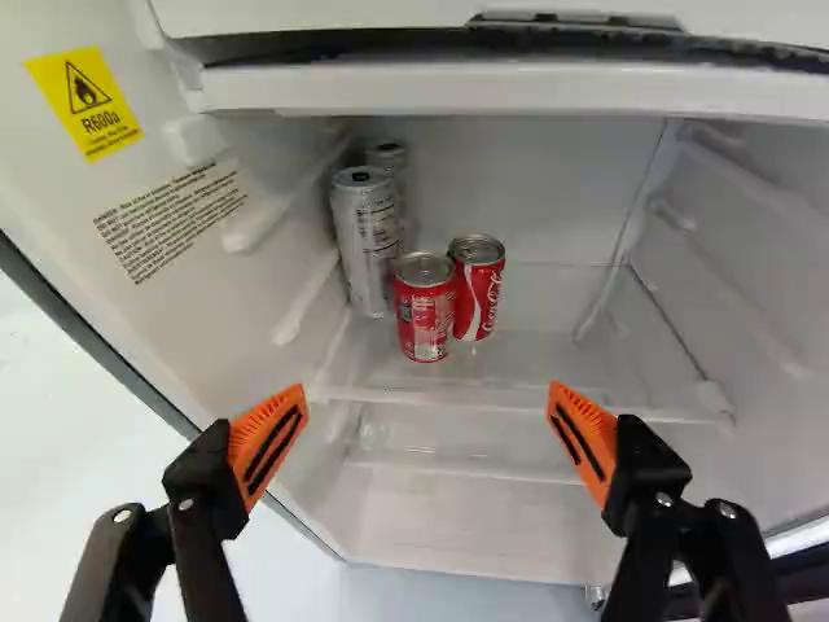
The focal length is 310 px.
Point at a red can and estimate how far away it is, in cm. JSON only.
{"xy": [479, 255], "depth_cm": 29.4}
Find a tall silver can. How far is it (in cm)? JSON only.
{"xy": [364, 207], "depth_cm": 28.6}
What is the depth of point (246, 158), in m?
0.20
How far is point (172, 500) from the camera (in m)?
0.10
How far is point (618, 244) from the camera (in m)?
0.44
